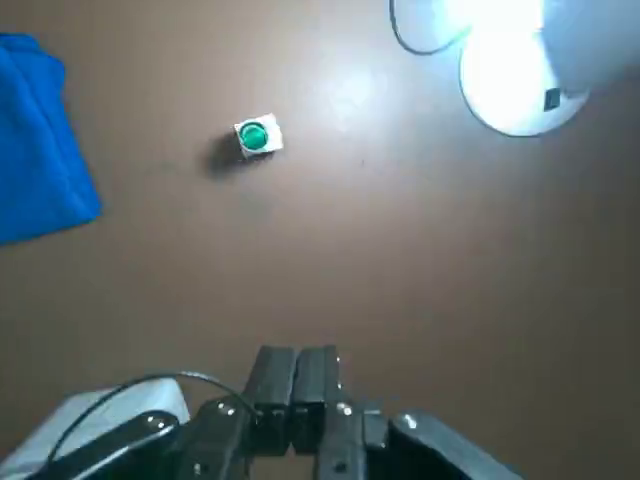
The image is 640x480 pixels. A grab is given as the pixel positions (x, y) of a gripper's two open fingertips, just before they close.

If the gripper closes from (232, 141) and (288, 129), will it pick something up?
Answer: Yes

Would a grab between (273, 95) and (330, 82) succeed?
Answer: No

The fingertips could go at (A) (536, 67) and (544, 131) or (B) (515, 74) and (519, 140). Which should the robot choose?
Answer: A

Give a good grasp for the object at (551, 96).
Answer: [[541, 118], [542, 82]]

